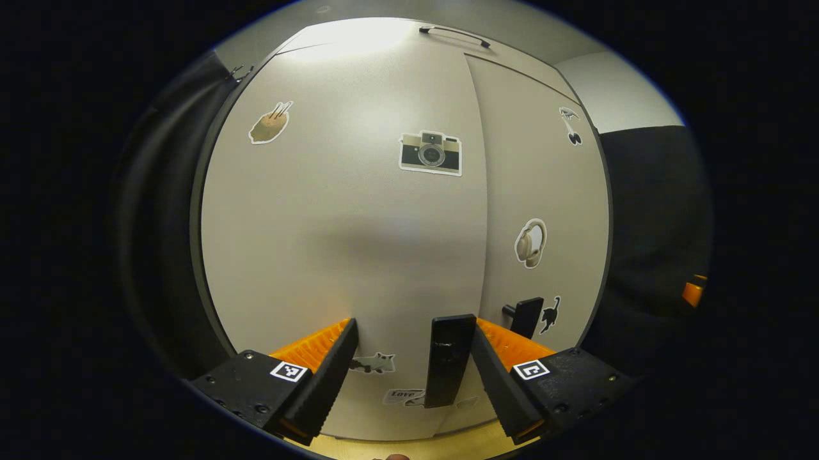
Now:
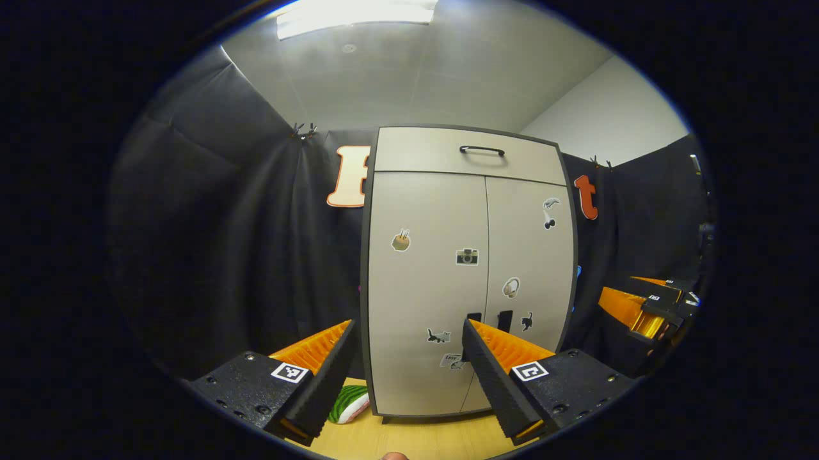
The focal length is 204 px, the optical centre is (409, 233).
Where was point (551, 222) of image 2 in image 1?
[576, 137]
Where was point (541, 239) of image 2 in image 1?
[567, 158]
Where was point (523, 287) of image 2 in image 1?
[548, 243]
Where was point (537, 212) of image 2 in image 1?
[555, 116]
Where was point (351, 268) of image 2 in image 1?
hidden
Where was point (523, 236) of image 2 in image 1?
[542, 143]
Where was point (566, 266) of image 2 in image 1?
[600, 215]
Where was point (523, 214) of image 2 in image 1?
[534, 111]
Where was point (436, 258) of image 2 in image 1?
[348, 158]
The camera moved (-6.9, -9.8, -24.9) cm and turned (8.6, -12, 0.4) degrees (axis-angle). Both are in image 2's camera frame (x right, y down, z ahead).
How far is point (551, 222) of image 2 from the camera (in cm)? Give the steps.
Same point in image 1: (576, 137)
Lens distortion: too large to triangulate
Estimated depth ≈ 40.6 cm
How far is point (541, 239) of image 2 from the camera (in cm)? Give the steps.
Same point in image 1: (567, 158)
Lens distortion: too large to triangulate
Estimated depth ≈ 40.1 cm
